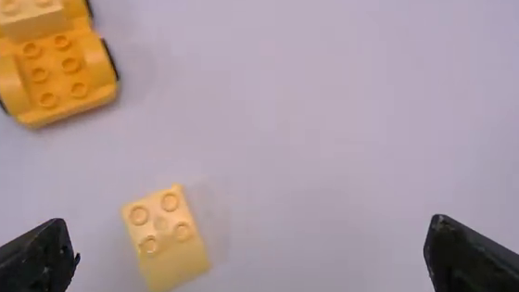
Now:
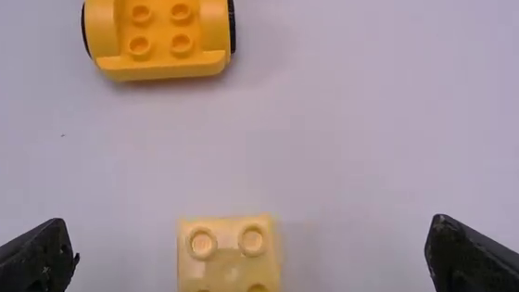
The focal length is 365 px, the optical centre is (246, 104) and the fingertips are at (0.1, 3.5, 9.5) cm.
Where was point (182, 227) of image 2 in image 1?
[123, 210]
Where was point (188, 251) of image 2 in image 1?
[132, 222]
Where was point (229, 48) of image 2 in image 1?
[115, 79]
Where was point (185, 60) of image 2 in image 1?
[86, 99]
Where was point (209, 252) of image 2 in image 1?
[145, 218]
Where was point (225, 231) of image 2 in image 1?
[151, 202]
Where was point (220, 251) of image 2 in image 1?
[151, 215]
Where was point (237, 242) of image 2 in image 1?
[161, 206]
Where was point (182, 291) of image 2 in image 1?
[135, 244]
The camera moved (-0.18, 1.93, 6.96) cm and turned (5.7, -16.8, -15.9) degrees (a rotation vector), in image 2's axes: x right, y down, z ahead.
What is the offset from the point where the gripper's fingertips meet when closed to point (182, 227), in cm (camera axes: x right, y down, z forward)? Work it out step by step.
Same point in image 1: (123, 210)
Lens distortion: small, but the shift is too small to rely on once the turn is undone
Estimated depth ≈ 11.6 cm
Right of the camera = (x − centre x) × depth / focal length = (182 − 246) × 11.6 / 365 = -2.0 cm
Down from the camera = (y − centre y) × depth / focal length = (227 − 104) × 11.6 / 365 = 3.9 cm
Offset = (right, down, depth) − fingertips = (-2.0, 3.9, 11.6) − (0.1, 3.5, 9.5) = (-2.1, 0.4, 2.1) cm
Would the fingertips close on that exact spot? no
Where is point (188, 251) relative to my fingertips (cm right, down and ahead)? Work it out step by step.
Same point in image 1: (132, 222)
Lens distortion: small, but the shift is too small to rely on once the turn is undone
Estimated depth ≈ 11.2 cm
Right of the camera = (x − centre x) × depth / focal length = (188 − 246) × 11.2 / 365 = -1.8 cm
Down from the camera = (y − centre y) × depth / focal length = (251 − 104) × 11.2 / 365 = 4.5 cm
Offset = (right, down, depth) − fingertips = (-1.8, 4.5, 11.2) − (0.1, 3.5, 9.5) = (-1.9, 1.0, 1.7) cm
Would the fingertips close on that exact spot? maybe
